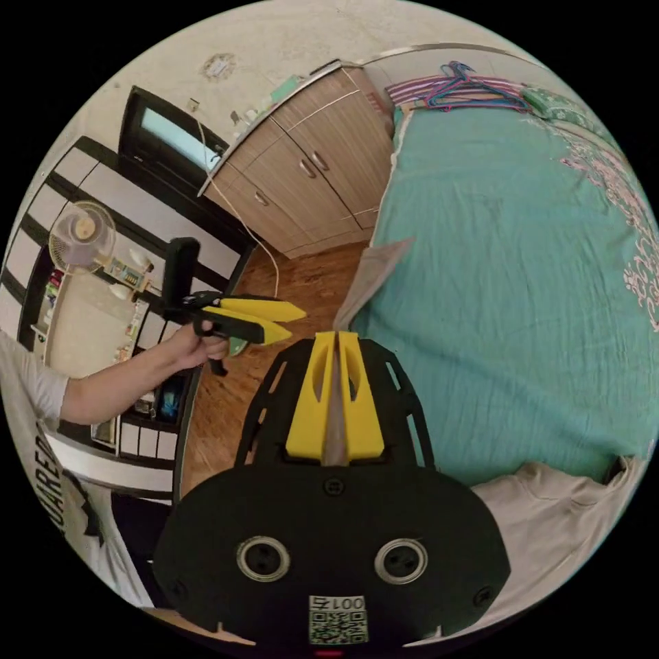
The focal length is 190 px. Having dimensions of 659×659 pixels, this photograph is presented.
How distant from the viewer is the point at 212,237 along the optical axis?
5.785ft

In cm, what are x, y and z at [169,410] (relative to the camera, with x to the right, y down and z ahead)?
(-176.0, 80.1, 157.7)

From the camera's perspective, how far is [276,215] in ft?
3.405

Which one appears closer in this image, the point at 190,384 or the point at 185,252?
the point at 185,252

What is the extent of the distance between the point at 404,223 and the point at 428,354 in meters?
0.209

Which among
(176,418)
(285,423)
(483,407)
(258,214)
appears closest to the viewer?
(285,423)

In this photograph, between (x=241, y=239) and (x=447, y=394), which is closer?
(x=447, y=394)

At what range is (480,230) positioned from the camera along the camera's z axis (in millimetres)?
186

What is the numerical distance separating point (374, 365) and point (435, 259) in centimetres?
19.6

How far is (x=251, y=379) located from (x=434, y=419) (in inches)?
50.18

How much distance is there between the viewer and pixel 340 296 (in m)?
1.050

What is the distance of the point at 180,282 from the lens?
0.174 m

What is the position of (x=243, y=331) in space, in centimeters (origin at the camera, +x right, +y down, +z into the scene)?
(-7.9, -0.4, 16.3)

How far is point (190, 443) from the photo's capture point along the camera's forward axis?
1540 millimetres

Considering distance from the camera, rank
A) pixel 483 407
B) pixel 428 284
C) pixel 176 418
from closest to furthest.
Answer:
pixel 483 407 → pixel 428 284 → pixel 176 418

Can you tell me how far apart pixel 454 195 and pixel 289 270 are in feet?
4.428

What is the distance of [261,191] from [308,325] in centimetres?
82.3

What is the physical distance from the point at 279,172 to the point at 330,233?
0.487m

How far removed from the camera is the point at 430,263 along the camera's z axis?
0.212m

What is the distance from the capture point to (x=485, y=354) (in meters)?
0.148

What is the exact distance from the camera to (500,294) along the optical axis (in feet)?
0.505

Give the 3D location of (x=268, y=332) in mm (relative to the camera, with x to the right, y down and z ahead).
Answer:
(-53, -3, 159)
